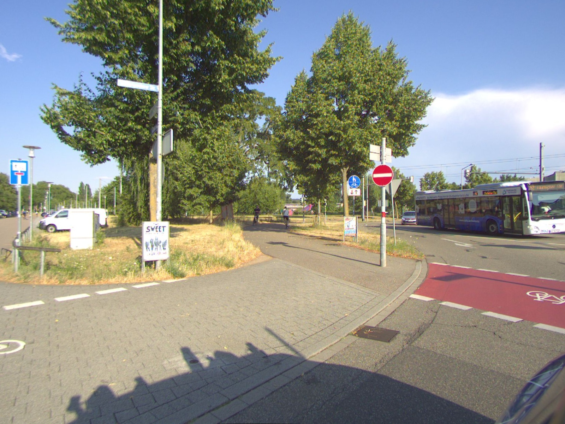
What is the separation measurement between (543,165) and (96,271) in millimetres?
47924

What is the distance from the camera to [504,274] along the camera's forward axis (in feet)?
28.6

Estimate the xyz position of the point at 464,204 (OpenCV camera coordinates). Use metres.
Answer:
(12.02, -0.47, 24.24)

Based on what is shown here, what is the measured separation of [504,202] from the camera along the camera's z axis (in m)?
20.6

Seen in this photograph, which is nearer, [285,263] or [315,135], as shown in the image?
[285,263]

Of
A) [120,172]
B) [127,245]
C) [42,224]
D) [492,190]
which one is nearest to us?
[127,245]

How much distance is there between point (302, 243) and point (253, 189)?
27050 mm

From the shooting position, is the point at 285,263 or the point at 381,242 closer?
the point at 285,263

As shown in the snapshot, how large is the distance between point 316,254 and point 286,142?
27.4ft

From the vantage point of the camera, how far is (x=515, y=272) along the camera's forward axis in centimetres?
897

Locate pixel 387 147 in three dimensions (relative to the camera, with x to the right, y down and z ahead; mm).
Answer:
(5133, -3028, 17599)

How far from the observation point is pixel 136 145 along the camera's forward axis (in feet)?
37.9

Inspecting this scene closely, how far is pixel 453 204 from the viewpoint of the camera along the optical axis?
25.6m

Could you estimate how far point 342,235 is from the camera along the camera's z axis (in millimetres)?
19436

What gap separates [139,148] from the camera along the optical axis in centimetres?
1215

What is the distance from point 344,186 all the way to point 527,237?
970 cm

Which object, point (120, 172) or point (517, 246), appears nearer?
point (517, 246)

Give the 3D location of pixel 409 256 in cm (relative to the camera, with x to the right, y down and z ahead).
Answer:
(421, 143, 1208)

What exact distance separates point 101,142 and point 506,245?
16444mm

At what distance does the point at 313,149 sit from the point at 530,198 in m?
11.7

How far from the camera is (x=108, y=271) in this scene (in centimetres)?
806

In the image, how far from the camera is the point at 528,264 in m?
10.3

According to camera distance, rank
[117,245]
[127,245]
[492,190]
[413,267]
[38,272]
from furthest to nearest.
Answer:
1. [492,190]
2. [117,245]
3. [127,245]
4. [413,267]
5. [38,272]
